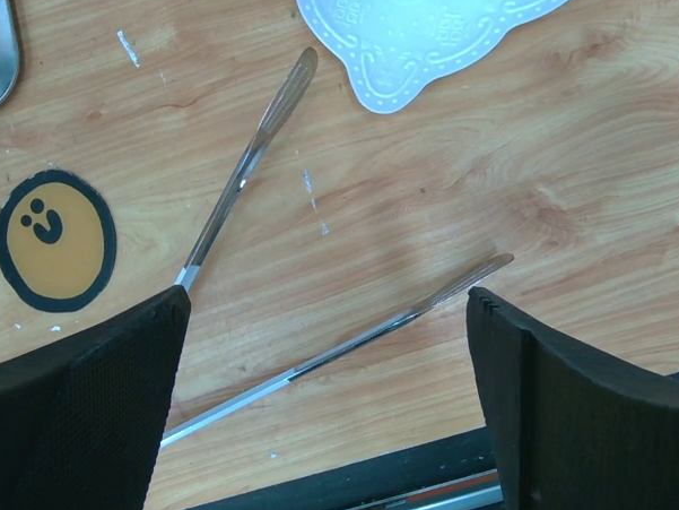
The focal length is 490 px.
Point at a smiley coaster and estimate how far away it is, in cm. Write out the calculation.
Position in the image: (54, 234)
Edge pixels: (15, 189), (98, 294)
Size in pixels = √((98 − 15)² + (294 − 189)²) = 134 px
True size ≈ 8.9 cm
Depth = focal length × true size ÷ size in pixels = 490 × 8.9 ÷ 134 = 32.5 cm
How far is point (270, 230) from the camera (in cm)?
30.6
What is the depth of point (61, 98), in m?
0.31
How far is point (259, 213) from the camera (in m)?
0.31
